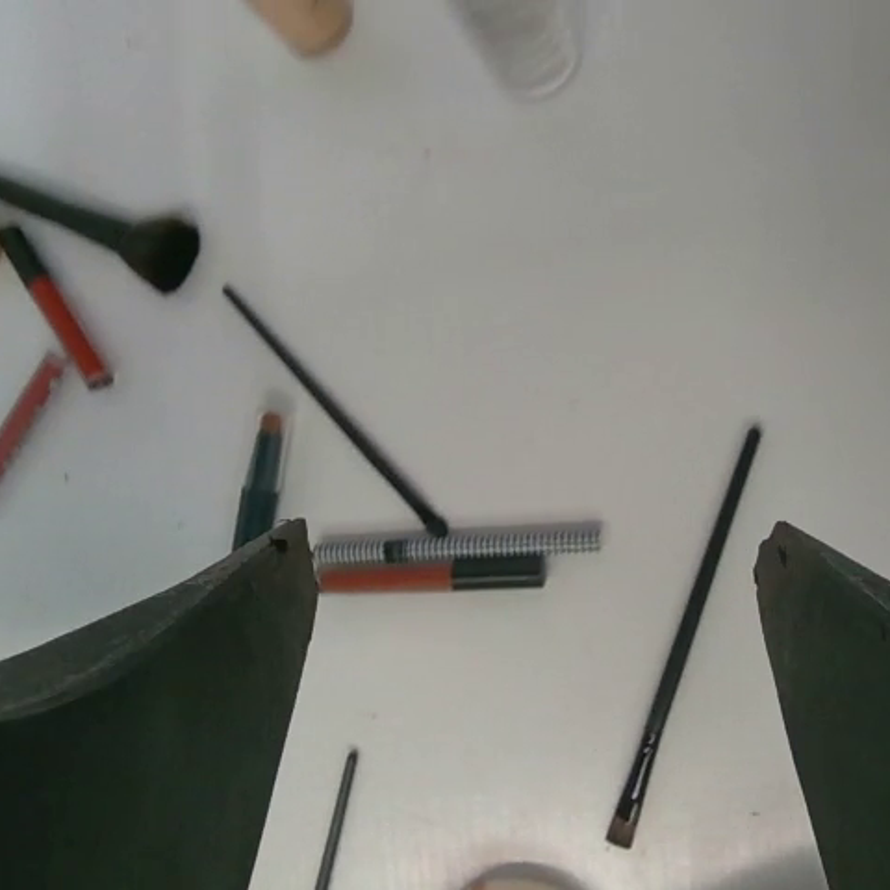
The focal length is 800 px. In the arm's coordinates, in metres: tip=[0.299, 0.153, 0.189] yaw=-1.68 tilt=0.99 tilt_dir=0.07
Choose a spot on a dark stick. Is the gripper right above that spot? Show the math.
Dark stick: pixel (627, 814)
Going straight down, the gripper lands at: (651, 519)
Offset right in the picture ≈ -0.010 m
Offset up in the picture ≈ -0.117 m
Picture right, in the arm's axes = (cos(yaw), sin(yaw)) = (cos(-1.68), sin(-1.68)) = (-0.109, -0.994)
Picture up, in the arm's axes = (-sin(yaw), cos(yaw)) = (0.994, -0.109)
Move = offset right · picture right + offset up · picture up = -0.010 · (-0.109, -0.994) + (-0.117) · (0.994, -0.109) = (-0.115, 0.023) m
Goal = tip + move = (0.299, 0.153) + (-0.115, 0.023) = (0.184, 0.176) m
Length of the move = √((-0.115)² + 0.023²) = 0.117 m
Lined up (within 0.02 m)? 0.117 ≥ 0.02, so no
